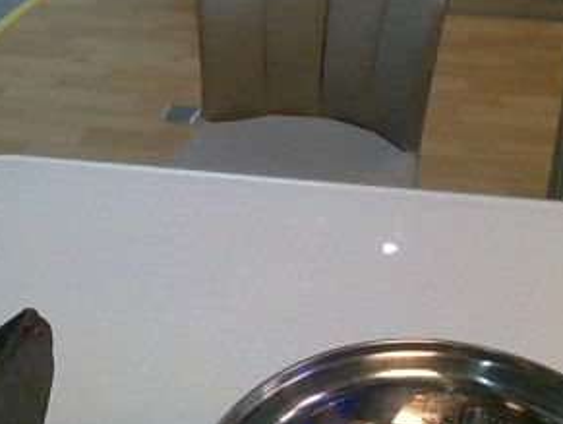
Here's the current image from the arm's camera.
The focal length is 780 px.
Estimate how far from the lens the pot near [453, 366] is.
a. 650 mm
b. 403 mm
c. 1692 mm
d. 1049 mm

b

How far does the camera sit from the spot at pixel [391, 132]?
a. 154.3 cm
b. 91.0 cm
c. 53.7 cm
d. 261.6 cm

a

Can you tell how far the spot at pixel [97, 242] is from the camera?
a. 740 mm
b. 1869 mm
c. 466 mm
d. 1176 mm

a

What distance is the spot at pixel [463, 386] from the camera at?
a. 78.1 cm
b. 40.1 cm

b

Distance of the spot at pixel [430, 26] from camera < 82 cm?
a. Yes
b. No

b

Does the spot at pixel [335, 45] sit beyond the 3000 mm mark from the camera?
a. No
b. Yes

a

